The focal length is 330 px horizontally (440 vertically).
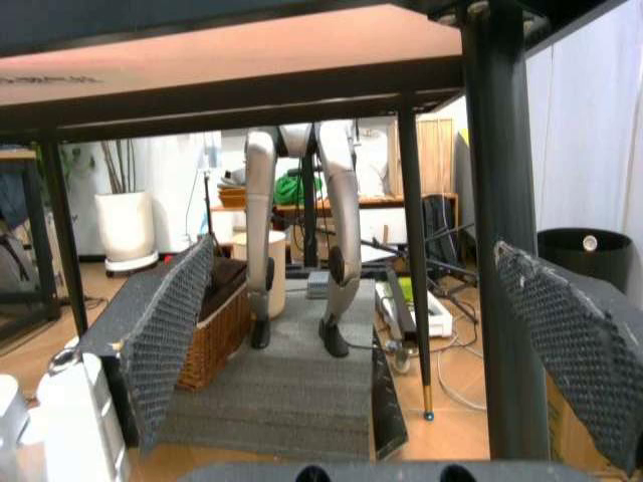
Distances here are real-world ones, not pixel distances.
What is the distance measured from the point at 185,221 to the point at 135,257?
46.3 centimetres

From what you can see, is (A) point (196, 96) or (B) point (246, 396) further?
(B) point (246, 396)

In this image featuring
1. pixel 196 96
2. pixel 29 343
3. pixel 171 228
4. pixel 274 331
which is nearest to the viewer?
pixel 196 96

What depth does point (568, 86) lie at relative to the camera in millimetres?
1100

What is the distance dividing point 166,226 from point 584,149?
284.6 centimetres

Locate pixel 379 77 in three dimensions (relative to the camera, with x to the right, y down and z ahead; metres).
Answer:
(0.104, -0.208, 0.549)

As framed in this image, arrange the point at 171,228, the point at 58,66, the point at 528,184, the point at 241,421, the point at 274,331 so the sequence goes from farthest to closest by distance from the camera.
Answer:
the point at 171,228 → the point at 274,331 → the point at 241,421 → the point at 58,66 → the point at 528,184

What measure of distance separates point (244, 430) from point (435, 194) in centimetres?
175.7

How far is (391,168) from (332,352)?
1506 mm

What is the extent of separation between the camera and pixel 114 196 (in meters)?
2.414

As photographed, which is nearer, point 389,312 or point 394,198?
point 389,312

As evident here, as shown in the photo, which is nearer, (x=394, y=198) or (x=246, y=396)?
(x=246, y=396)

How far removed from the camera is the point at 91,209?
2.872 m

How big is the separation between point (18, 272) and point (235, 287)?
166.2 centimetres

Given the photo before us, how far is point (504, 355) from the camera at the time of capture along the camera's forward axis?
0.269m

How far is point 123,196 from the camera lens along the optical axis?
2434 millimetres

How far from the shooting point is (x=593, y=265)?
80.8 centimetres

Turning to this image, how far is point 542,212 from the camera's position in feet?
4.161

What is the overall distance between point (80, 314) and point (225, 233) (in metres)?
1.348

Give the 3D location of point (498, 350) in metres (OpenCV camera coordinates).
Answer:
(0.153, 0.070, 0.272)

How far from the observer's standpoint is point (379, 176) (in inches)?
98.93

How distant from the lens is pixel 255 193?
101.4 centimetres

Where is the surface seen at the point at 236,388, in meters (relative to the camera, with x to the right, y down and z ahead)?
(-0.263, 0.354, 1.035)
